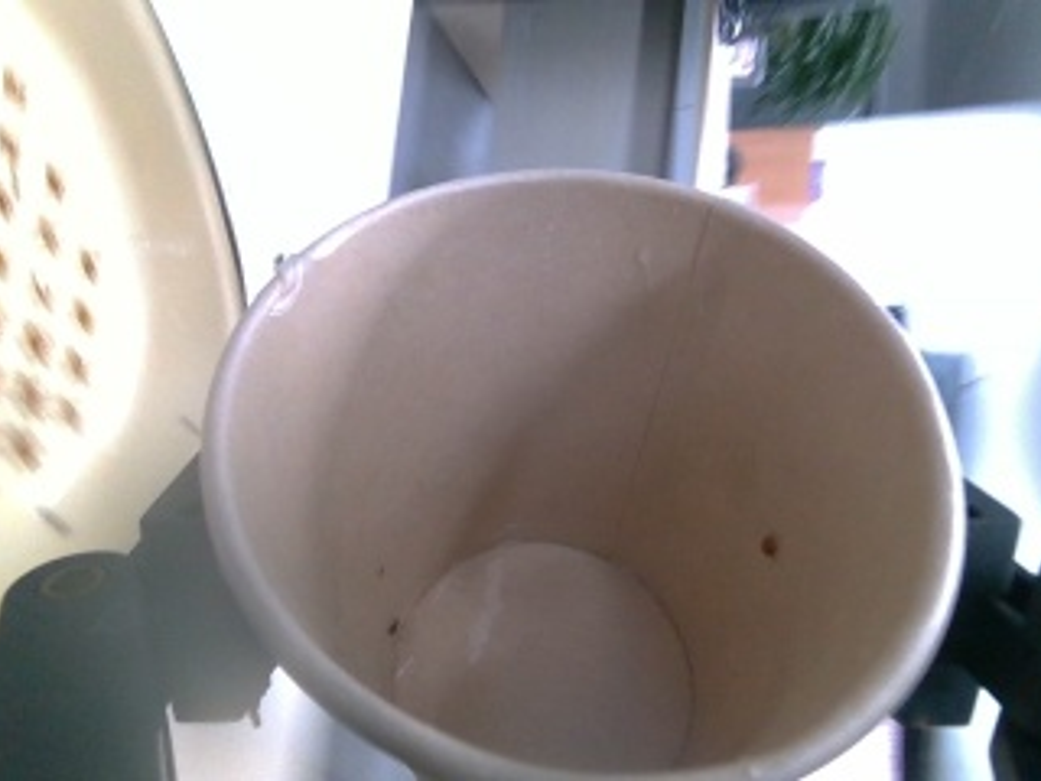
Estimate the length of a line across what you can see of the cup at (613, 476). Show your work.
Real size ≈ 6.8 cm
Edge pixels: (203, 476), (958, 476)
Size in the image = 958 - 203 = 755 px
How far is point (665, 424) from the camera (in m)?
0.113
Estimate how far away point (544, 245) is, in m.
0.094
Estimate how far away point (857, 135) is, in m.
3.151
